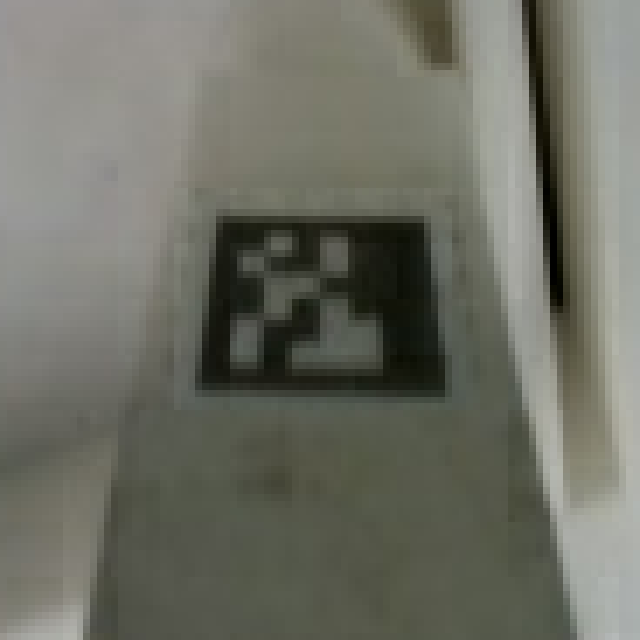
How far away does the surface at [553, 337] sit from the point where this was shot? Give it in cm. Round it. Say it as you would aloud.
Fifteen centimetres.
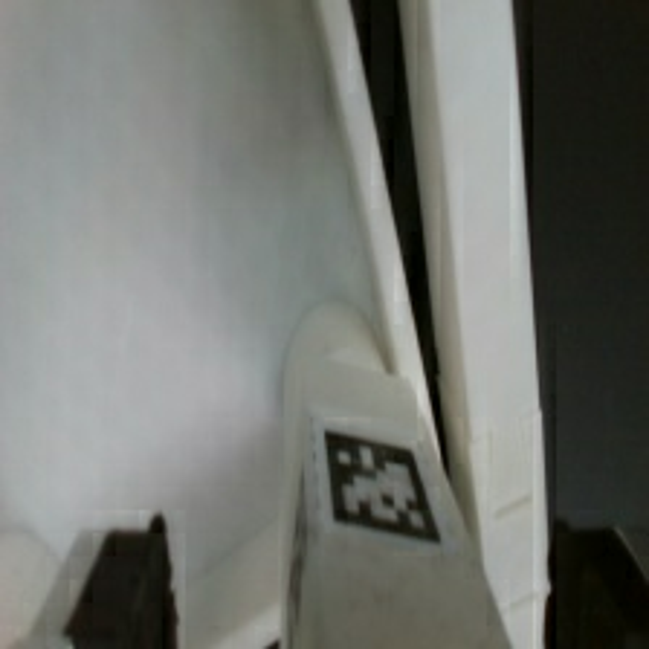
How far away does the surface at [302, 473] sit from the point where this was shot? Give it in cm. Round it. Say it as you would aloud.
Nine centimetres.
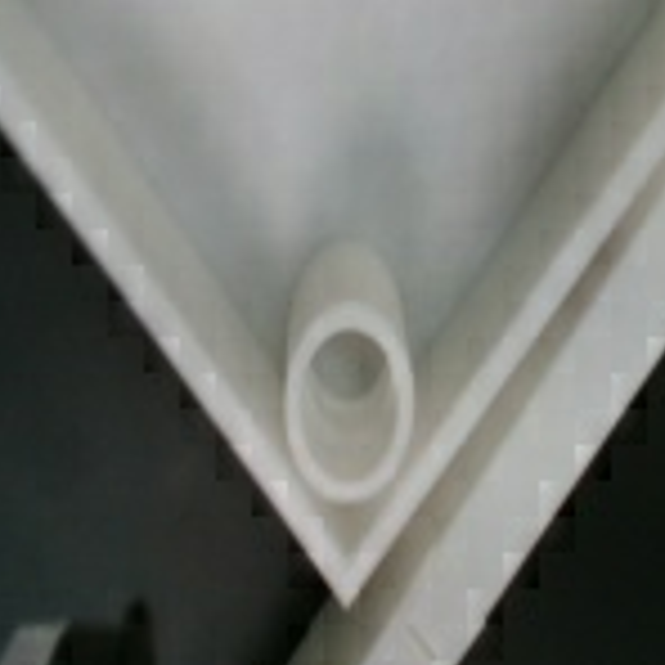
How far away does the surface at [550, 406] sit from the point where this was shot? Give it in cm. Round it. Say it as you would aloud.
Nineteen centimetres.
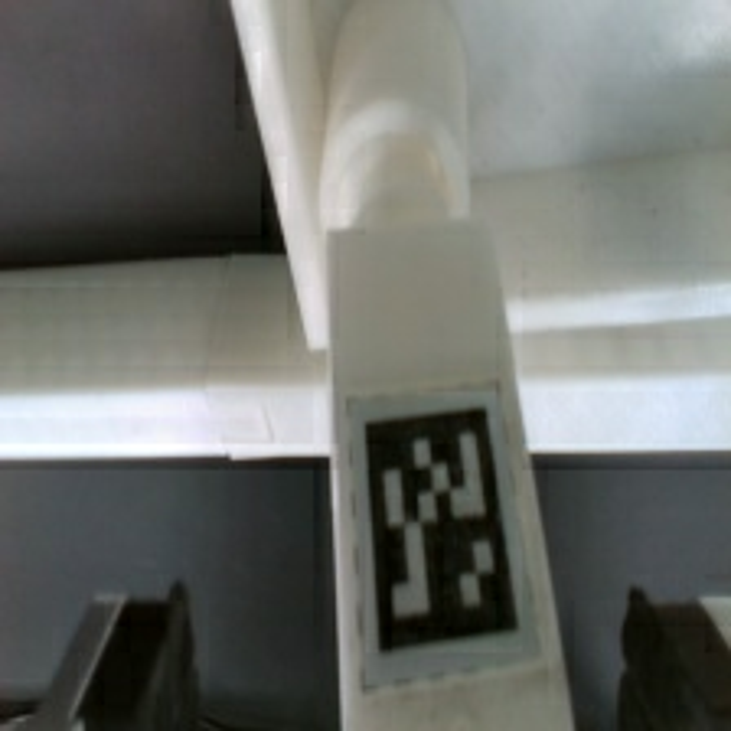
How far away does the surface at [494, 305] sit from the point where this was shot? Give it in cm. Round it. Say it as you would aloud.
Nine centimetres.
